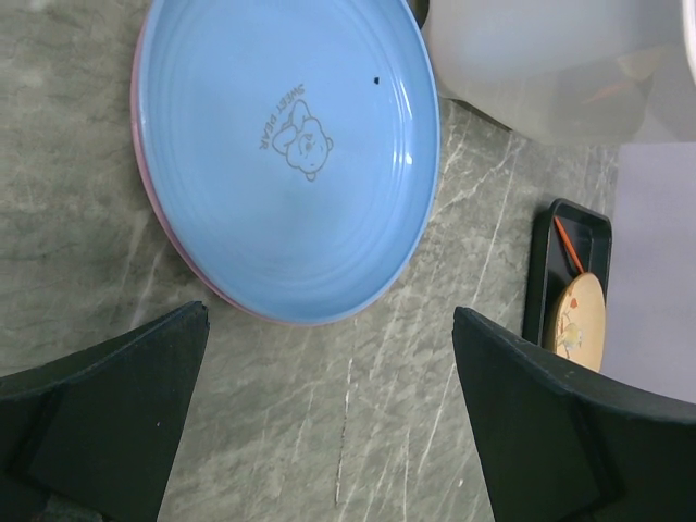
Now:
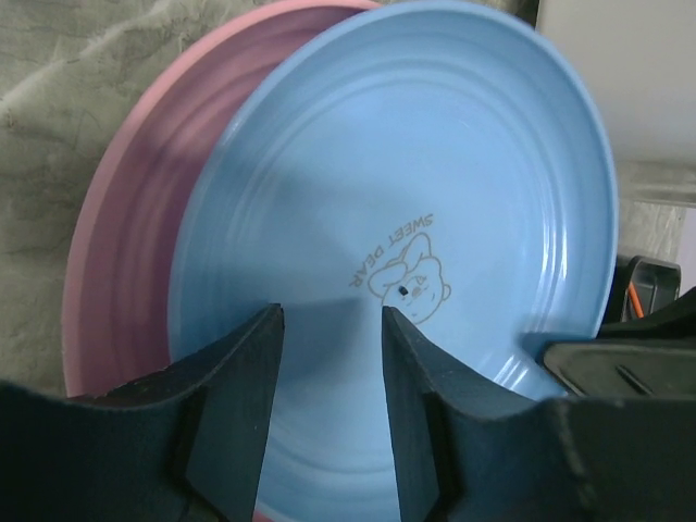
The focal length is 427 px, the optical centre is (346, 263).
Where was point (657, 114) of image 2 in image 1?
[508, 35]
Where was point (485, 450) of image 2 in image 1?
on the gripper
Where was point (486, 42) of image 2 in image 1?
out of view
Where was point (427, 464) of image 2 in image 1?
on the gripper
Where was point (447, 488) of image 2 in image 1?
on the gripper
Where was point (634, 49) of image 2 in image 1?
out of view
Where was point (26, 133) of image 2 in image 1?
[59, 19]
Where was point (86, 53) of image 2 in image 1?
out of view
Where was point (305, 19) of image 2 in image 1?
out of view
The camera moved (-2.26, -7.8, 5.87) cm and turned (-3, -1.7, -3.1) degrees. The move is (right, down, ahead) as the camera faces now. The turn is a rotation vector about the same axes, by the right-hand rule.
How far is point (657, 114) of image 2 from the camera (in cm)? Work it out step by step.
Match in image 1: (508, 35)
Lens distortion: small
Corrected for the turn = (508, 35) rotated by (3, 1.7, 3.1) degrees = (541, 12)
Shift in x = 541 - 657 = -116 px
Pixels from centre = 541 - 346 = 195 px
Depth = (focal length * move right - pixels from centre * move ahead) / shift = (427 * (-2.26) - 195 * 5.87) / (-116) = (-965.02 - 1144.65) / (-116) = -2109.67 / (-116) = 18.2 cm
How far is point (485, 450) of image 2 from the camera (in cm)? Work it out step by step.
Match in image 1: it moves with the camera, so can't triangulate
Depth by eye ≈ 4.8 cm
